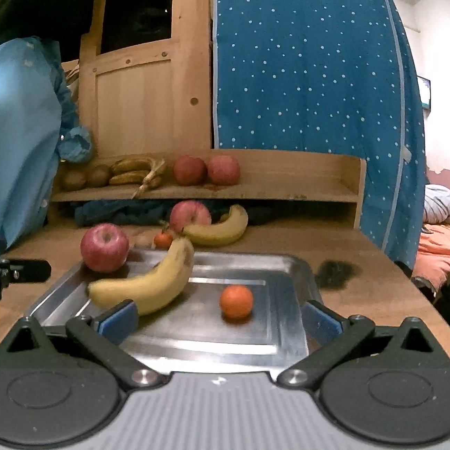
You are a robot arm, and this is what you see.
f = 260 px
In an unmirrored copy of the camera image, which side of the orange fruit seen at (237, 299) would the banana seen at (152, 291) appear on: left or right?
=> left
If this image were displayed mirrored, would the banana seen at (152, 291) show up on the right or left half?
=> right
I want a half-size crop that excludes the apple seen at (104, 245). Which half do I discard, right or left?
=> left
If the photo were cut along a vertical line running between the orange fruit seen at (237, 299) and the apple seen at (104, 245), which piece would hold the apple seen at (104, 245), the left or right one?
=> left
